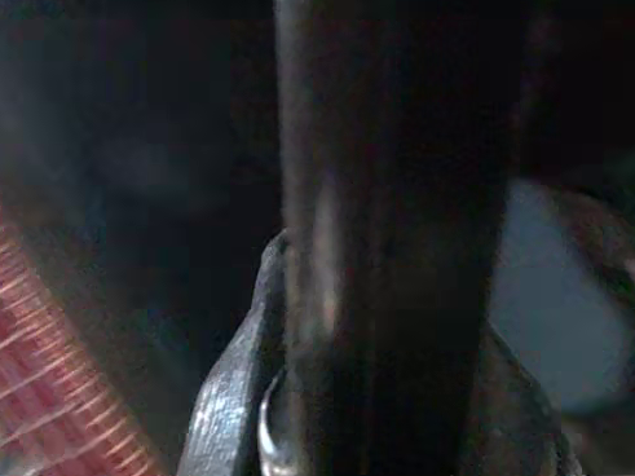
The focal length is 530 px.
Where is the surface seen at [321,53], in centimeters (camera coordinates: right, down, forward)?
(0.0, -1.9, 5.5)

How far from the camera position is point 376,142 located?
2.15 inches

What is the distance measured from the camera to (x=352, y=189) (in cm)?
5.6

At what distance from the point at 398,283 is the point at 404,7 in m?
0.028

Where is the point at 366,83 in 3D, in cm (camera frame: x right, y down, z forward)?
(0.5, -1.6, 5.4)

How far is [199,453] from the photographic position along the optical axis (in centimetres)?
6.1

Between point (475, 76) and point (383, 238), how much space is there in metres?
0.019

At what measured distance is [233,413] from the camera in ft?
0.210

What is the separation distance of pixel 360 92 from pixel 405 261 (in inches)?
0.72

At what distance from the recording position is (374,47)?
0.053m

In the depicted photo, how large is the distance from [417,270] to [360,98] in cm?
1.9

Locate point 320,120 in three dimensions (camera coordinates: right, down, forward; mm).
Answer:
(0, -12, 56)

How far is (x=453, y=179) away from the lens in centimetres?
5.5

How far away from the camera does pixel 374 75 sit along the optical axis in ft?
0.175

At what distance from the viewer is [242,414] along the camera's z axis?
6.4 cm

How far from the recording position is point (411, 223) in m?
0.055
